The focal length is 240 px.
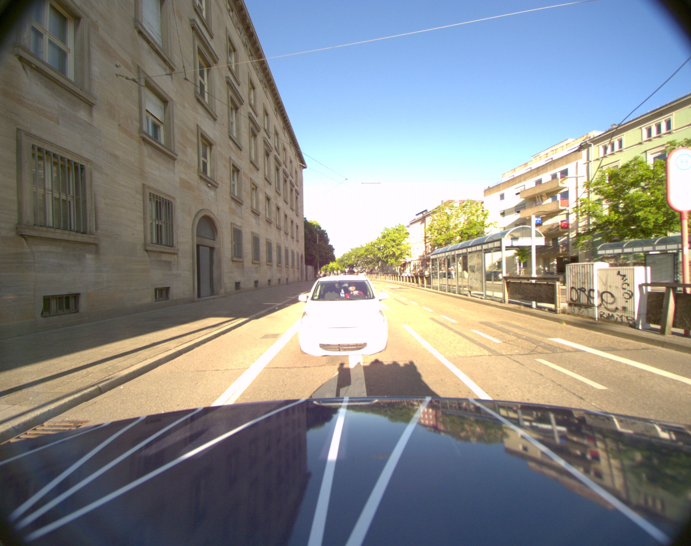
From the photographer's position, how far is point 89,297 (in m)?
7.00

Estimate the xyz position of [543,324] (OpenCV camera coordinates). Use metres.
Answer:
(5.56, 1.38, 6.87)

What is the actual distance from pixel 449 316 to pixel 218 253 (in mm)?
12695

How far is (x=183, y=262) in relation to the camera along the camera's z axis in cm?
1096

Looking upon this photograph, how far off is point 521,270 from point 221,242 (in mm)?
40418

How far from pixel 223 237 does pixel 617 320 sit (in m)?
16.6

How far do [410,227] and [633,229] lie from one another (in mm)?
52127

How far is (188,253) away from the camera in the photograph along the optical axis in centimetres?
1132

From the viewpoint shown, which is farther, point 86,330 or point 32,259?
point 86,330

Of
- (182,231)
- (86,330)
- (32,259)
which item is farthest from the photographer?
(182,231)

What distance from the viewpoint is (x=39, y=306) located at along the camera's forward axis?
5.85m

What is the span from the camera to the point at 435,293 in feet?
51.3

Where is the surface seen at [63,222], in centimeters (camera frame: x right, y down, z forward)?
(-781, -145, 668)

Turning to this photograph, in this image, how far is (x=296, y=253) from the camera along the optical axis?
115 ft

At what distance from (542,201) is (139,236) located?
44667mm

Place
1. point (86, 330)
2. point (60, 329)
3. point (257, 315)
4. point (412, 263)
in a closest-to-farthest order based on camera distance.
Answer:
1. point (60, 329)
2. point (86, 330)
3. point (257, 315)
4. point (412, 263)

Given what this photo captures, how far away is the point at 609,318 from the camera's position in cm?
576

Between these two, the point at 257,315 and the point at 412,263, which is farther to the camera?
the point at 412,263

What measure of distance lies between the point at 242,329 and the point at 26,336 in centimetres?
460

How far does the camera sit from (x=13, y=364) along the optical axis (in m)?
4.34

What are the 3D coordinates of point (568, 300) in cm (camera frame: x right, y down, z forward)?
(618, 70, 676)

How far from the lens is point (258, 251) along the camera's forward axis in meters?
20.1

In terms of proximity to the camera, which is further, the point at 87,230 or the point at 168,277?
the point at 168,277
